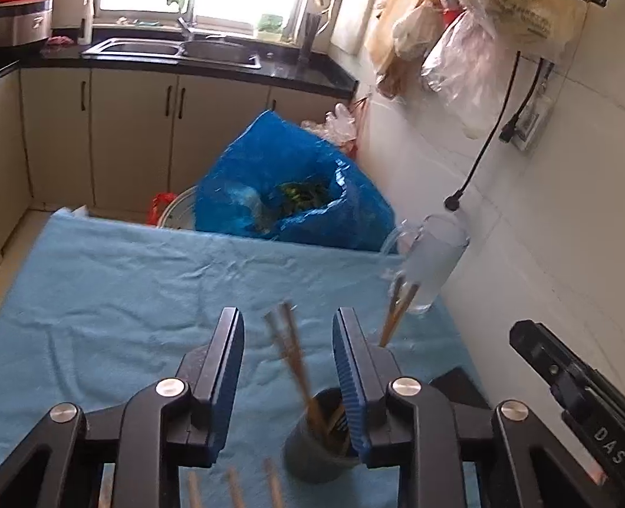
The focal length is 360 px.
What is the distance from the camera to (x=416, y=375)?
0.49 meters

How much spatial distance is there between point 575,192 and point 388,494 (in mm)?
516

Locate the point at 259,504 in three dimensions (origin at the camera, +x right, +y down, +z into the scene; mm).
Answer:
(-49, 259, 304)

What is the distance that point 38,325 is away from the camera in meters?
0.36

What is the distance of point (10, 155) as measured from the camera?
42.85 inches

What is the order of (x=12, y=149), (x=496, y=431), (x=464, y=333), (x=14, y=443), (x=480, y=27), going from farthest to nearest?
(x=12, y=149) → (x=464, y=333) → (x=480, y=27) → (x=14, y=443) → (x=496, y=431)

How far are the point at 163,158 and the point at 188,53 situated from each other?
46.8 centimetres

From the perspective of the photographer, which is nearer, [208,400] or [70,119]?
[208,400]

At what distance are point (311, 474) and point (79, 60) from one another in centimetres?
150.9

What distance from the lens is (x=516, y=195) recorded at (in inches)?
23.67

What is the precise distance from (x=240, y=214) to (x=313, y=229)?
0.657 feet

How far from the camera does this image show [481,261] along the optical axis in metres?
0.69

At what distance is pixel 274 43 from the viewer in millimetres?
1643

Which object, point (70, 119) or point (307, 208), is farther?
point (70, 119)

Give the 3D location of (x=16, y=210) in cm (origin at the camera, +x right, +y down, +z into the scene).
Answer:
(-133.4, -17.0, 122.6)

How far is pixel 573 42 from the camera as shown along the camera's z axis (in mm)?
425

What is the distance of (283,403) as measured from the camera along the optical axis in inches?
16.02

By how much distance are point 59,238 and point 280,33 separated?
1.68 meters

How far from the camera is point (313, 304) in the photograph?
0.55 m

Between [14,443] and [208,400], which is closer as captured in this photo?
[208,400]

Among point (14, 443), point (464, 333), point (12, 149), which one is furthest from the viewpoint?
point (12, 149)

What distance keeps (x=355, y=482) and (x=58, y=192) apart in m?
1.72

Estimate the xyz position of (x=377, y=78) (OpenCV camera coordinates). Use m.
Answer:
(0.207, -0.534, 1.005)
